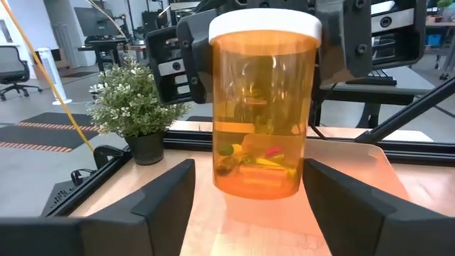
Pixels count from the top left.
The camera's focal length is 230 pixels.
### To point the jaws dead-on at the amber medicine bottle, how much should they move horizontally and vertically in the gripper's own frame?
1 mm to the right; 30 mm up

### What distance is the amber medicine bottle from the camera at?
83 mm

